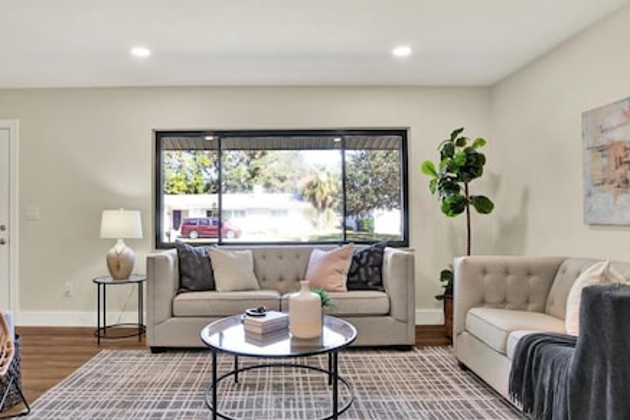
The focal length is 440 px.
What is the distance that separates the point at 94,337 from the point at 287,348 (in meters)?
2.55

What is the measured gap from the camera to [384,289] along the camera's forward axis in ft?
12.3

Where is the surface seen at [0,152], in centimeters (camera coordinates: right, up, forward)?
(-318, 59, 415)

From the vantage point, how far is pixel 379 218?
4549 mm

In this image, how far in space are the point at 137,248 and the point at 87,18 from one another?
224 cm

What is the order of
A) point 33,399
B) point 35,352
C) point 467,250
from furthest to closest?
point 467,250 > point 35,352 > point 33,399

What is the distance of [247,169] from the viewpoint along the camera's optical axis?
4.44 metres

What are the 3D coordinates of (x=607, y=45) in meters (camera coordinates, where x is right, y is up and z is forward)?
(1.92, 1.09, 3.08)

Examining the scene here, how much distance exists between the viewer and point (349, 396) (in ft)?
8.58

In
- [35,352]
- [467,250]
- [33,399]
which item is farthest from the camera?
[467,250]

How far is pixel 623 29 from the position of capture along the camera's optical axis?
2.94 m

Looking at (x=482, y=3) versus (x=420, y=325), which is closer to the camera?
(x=482, y=3)

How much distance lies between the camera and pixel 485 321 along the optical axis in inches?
112

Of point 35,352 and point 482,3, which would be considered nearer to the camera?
point 482,3

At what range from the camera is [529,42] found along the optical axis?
3.48 m

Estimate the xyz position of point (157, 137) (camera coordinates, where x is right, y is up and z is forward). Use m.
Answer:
(-1.63, 0.74, 4.37)

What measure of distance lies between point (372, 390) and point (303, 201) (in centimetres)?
217

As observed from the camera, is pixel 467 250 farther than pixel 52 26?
Yes

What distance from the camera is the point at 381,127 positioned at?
4503 mm

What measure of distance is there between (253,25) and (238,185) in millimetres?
1821

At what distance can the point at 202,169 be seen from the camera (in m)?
4.40

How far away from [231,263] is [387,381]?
5.19ft

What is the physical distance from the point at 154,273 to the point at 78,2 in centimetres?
195
